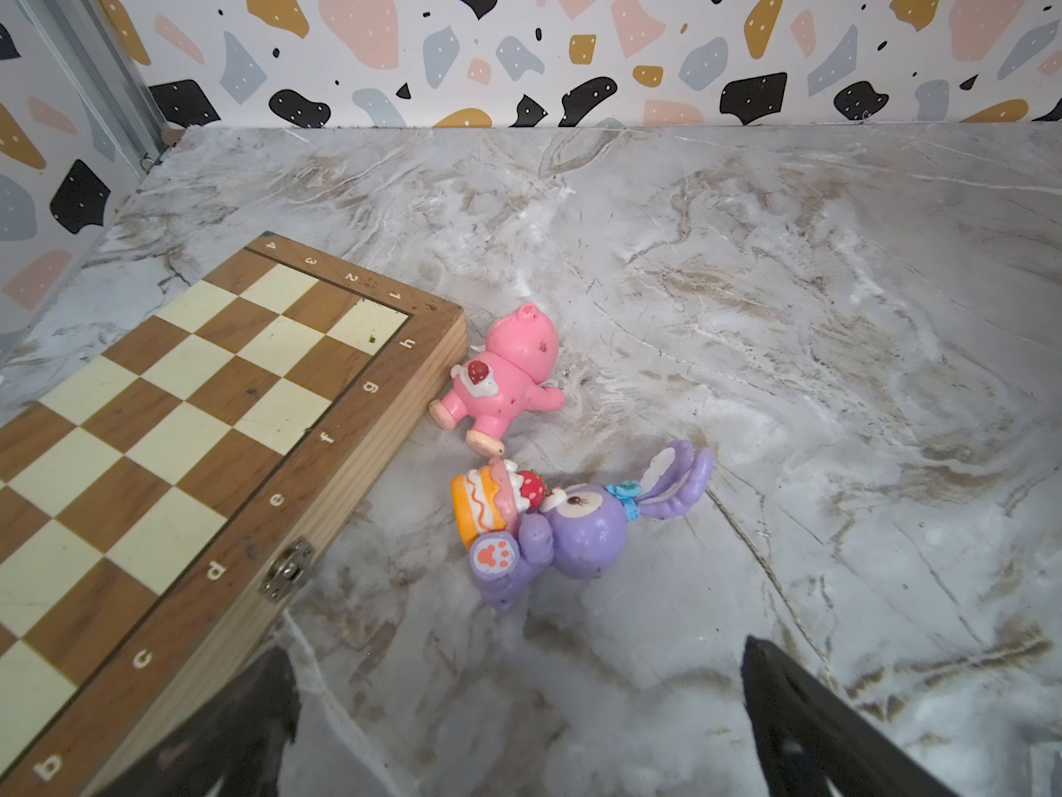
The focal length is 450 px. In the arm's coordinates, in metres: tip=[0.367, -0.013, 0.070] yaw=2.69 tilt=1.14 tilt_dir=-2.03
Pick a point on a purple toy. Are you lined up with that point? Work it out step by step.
Purple toy: pixel (571, 535)
Going straight down, the gripper lands at: (522, 709)
Offset right in the picture ≈ 0.016 m
Offset up in the picture ≈ 0.041 m
Picture right, in the arm's axes = (cos(yaw), sin(yaw)) = (cos(2.69), sin(2.69)) = (-0.900, 0.436)
Picture up, in the arm's axes = (-sin(yaw), cos(yaw)) = (-0.436, -0.900)
Move = offset right × picture right + offset up × picture up = 0.016 × (-0.900, 0.436) + 0.041 × (-0.436, -0.900) = (-0.032, -0.030) m
Target = tip + move = (0.367, -0.013) + (-0.032, -0.030) = (0.335, -0.043) m
Distance to move = √((-0.032)² + (-0.030)²) = 0.044 m
Lined up (within 0.02 m)? 0.044 ≥ 0.02, so no
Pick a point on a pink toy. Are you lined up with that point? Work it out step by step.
Pink toy: pixel (500, 377)
Going straight down, the gripper lands at: (522, 709)
Offset right in the picture ≈ -0.008 m
Offset up in the picture ≈ 0.106 m
Picture right, in the arm's axes = (cos(yaw), sin(yaw)) = (cos(2.69), sin(2.69)) = (-0.900, 0.436)
Picture up, in the arm's axes = (-sin(yaw), cos(yaw)) = (-0.436, -0.900)
Move = offset right × picture right + offset up × picture up = -0.008 × (-0.900, 0.436) + 0.106 × (-0.436, -0.900) = (-0.039, -0.099) m
Target = tip + move = (0.367, -0.013) + (-0.039, -0.099) = (0.328, -0.112) m
Distance to move = √((-0.039)² + (-0.099)²) = 0.106 m
Lined up (within 0.02 m)? 0.106 ≥ 0.02, so no
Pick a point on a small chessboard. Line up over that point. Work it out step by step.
Small chessboard: pixel (85, 549)
Going straight down, the gripper lands at: (522, 709)
Offset right in the picture ≈ -0.136 m
Offset up in the picture ≈ 0.037 m
Picture right, in the arm's axes = (cos(yaw), sin(yaw)) = (cos(2.69), sin(2.69)) = (-0.900, 0.436)
Picture up, in the arm's axes = (-sin(yaw), cos(yaw)) = (-0.436, -0.900)
Move = offset right × picture right + offset up × picture up = -0.136 × (-0.900, 0.436) + 0.037 × (-0.436, -0.900) = (0.106, -0.093) m
Target = tip + move = (0.367, -0.013) + (0.106, -0.093) = (0.473, -0.106) m
Distance to move = √(0.106² + (-0.093)²) = 0.141 m
Lined up already (within 0.02 m)? 0.141 ≥ 0.02, so no
